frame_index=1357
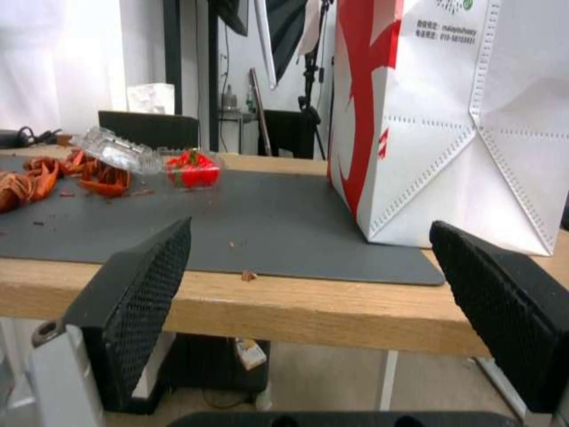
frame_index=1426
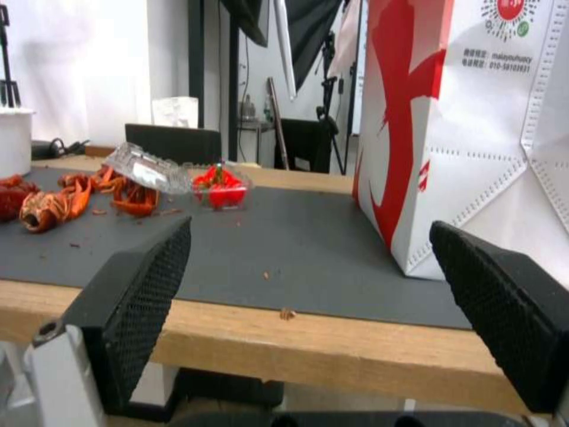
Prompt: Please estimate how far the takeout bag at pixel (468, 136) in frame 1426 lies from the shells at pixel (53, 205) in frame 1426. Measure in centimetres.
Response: 43.9 cm

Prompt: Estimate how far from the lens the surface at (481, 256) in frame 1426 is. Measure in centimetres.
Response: 9.3 cm

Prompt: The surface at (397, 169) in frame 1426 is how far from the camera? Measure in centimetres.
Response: 31.2 cm

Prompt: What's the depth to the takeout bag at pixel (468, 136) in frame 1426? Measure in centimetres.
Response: 25.4 cm

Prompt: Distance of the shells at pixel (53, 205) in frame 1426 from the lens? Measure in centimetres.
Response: 32.7 cm

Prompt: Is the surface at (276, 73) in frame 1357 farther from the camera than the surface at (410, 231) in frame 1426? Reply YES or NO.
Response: YES

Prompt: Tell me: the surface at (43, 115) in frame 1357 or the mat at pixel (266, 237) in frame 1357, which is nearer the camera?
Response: the mat at pixel (266, 237) in frame 1357

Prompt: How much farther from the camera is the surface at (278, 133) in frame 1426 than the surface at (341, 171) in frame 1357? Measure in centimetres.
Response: 230.1 cm

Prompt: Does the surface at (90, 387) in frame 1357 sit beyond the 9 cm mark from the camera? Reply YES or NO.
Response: NO

